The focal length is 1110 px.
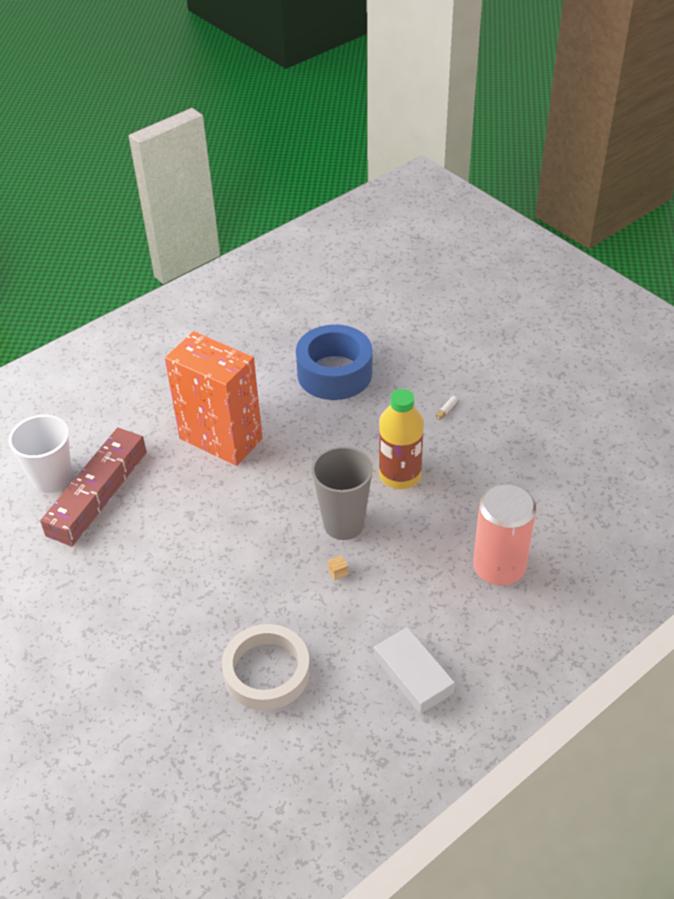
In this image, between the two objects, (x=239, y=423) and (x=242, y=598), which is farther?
(x=239, y=423)

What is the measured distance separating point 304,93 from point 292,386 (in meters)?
2.423

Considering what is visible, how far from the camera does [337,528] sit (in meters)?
1.402

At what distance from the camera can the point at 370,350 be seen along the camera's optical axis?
5.233 ft

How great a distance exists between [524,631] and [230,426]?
1.509 ft

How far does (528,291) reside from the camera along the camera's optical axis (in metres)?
1.753

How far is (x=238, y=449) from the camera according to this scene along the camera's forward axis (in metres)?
1.497

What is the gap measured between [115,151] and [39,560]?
2.424 meters

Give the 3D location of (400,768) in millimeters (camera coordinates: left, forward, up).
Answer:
(-69, 1207, -347)

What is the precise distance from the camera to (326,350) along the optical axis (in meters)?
1.649

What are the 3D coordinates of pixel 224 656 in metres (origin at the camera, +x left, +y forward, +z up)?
(0.130, 1.281, -0.239)

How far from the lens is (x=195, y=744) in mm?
1232

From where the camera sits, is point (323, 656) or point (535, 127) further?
point (535, 127)

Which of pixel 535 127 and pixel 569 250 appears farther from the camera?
pixel 535 127

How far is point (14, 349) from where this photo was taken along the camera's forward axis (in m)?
2.913

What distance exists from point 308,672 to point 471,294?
0.732m

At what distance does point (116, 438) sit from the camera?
150.7 cm
